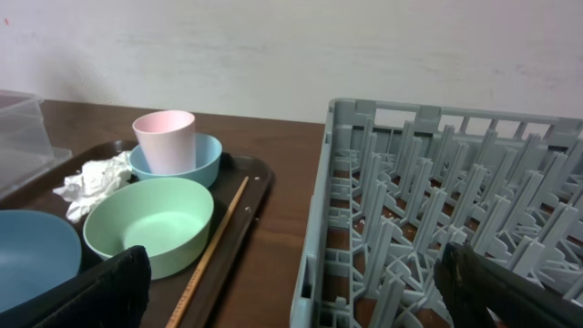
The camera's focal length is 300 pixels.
1. Tell me the sideways distance I'd have to cover to line up with the mint-green bowl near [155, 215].
left 0.155m
2. in my own camera frame should I move up or down so I'm pointing straight at the chopstick
down
3. What's the depth of the mint-green bowl in this frame?
0.339m
4. After a 0.26m push forward along its pointing axis, is the end effector still shy of the chopstick?
no
5. What's the distance from the claw tips to the black tray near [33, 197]?
0.430m
6. what's the side-to-side gap from the fingers to the chopstick
left 0.091m
